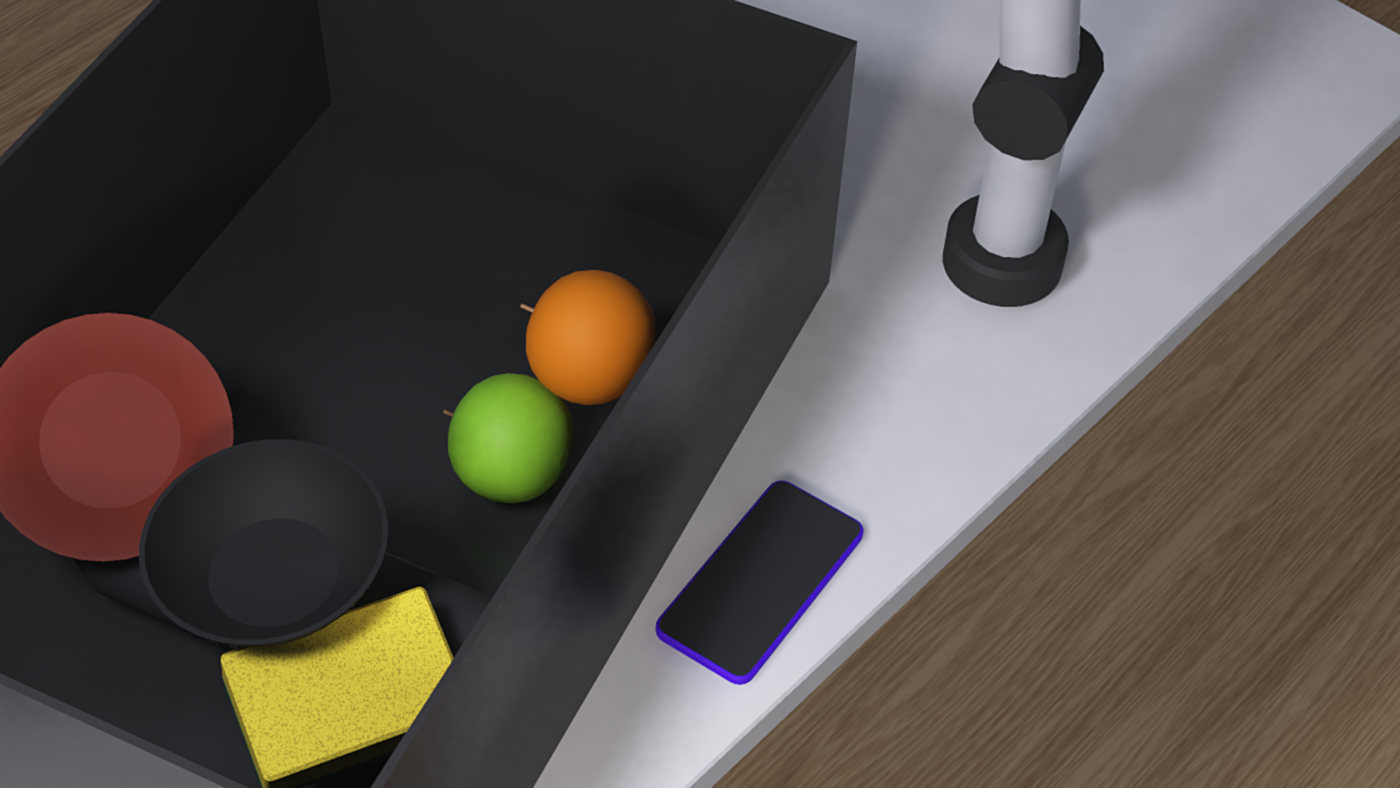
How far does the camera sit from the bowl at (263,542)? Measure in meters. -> 1.18
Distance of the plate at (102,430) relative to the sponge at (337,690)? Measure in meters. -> 0.23
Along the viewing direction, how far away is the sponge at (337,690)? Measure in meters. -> 1.12
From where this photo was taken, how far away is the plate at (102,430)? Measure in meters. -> 1.23
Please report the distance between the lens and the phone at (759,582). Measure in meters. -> 1.31
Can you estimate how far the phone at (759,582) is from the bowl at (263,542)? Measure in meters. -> 0.31
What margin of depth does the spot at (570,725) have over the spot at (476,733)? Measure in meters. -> 0.17
